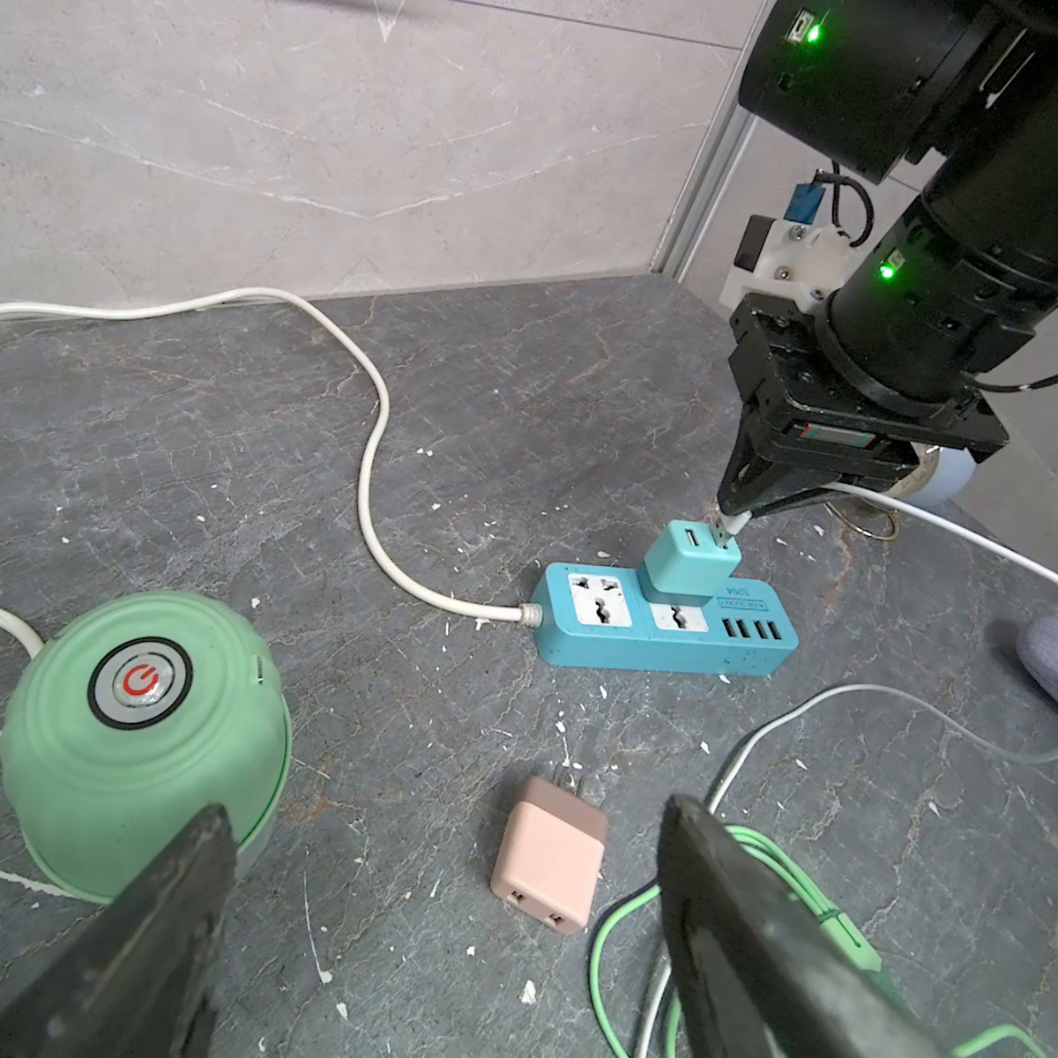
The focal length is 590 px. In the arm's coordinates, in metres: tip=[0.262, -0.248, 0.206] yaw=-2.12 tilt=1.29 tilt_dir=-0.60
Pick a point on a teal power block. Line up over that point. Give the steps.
Teal power block: pixel (605, 626)
Where the gripper would land: (351, 1035)
Offset right in the picture ≈ 0.123 m
Offset up in the picture ≈ 0.169 m
Picture right, in the arm's axes = (cos(yaw), sin(yaw)) = (cos(-2.12), sin(-2.12)) = (-0.522, -0.853)
Picture up, in the arm's axes = (-sin(yaw), cos(yaw)) = (0.853, -0.522)
Move = offset right × picture right + offset up × picture up = 0.123 × (-0.522, -0.853) + 0.169 × (0.853, -0.522) = (0.080, -0.193) m
New position = tip + move = (0.262, -0.248) + (0.080, -0.193) = (0.342, -0.441) m
Length of the move = √(0.080² + (-0.193)²) = 0.209 m
Lined up before moving (within 0.02 m)? 0.209 ≥ 0.02, so no
